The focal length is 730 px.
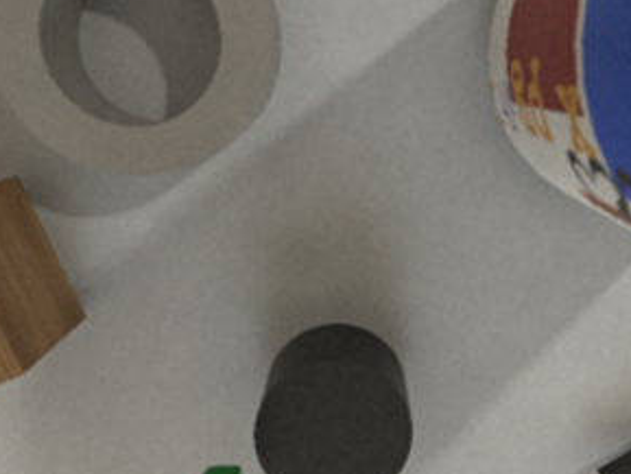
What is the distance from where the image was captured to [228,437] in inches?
6.71

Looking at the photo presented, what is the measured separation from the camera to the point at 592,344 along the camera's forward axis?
161mm

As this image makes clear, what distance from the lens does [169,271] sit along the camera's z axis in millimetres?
163

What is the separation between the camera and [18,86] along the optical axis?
0.14m

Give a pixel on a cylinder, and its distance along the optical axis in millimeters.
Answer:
(335, 418), 146 millimeters

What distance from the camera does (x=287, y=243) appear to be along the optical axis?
16.0 centimetres

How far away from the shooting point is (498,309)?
16.0 centimetres

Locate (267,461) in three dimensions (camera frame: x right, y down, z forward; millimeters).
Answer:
(-9, 44, 148)

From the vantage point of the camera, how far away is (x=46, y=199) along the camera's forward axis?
161mm

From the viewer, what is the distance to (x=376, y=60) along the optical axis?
150 mm
